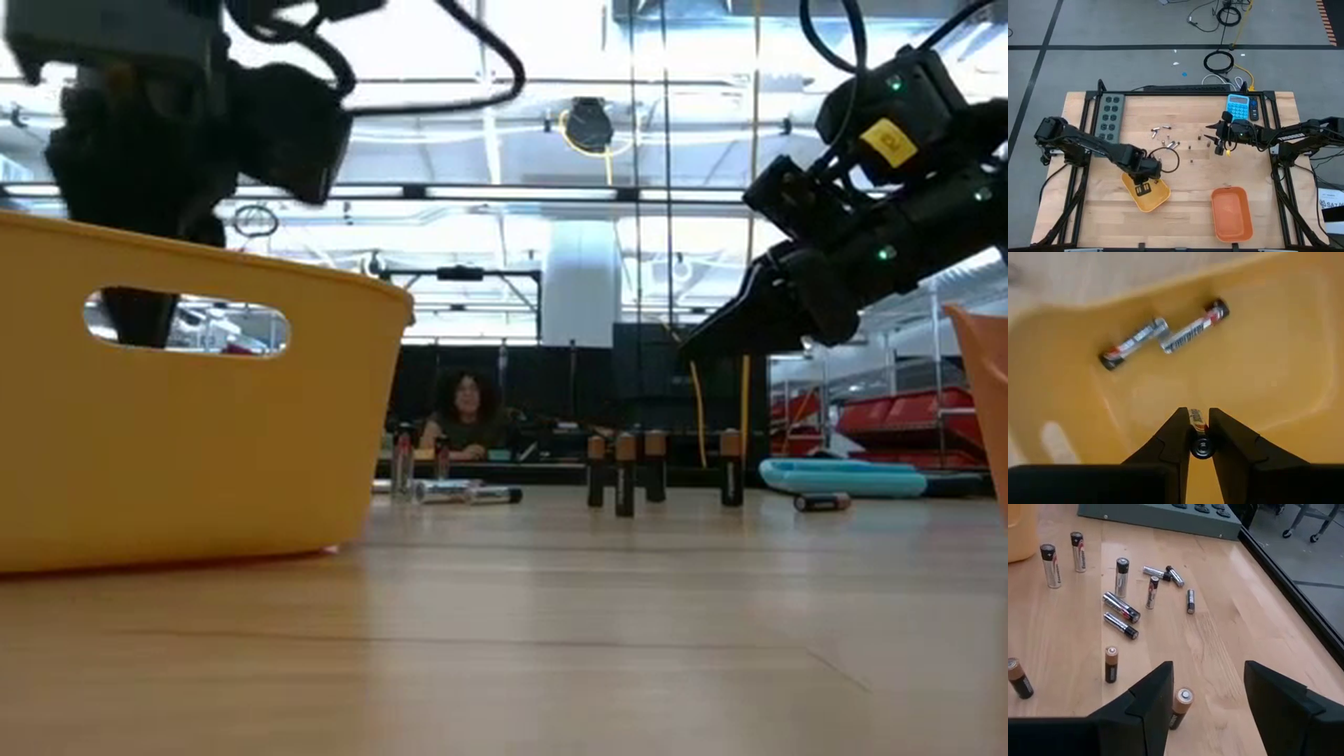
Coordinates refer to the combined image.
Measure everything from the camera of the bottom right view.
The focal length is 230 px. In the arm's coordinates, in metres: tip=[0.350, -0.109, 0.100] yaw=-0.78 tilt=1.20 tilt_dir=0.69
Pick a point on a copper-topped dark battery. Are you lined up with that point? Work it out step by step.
Copper-topped dark battery: at (1181, 704)
Spot straight below the gripper: (1168, 751)
Error right in the image ~ -0.001 m
Error up in the image ~ 0.015 m
Image right, in the arm's axes = (cos(yaw), sin(yaw)) = (cos(-0.78), sin(-0.78)) = (0.711, -0.703)
Image up, in the arm's axes = (-sin(yaw), cos(yaw)) = (0.703, 0.711)
Move = error right * image right + error up * image up = -0.001 * (0.711, -0.703) + 0.015 * (0.703, 0.711) = (0.010, 0.011) m
Target = tip + move = (0.350, -0.109) + (0.010, 0.011) = (0.360, -0.098) m
Distance to move = sqrt(0.010**2 + 0.011**2) = 0.015 m
Lined up (within 0.02 m)? 0.015 < 0.02, so yes
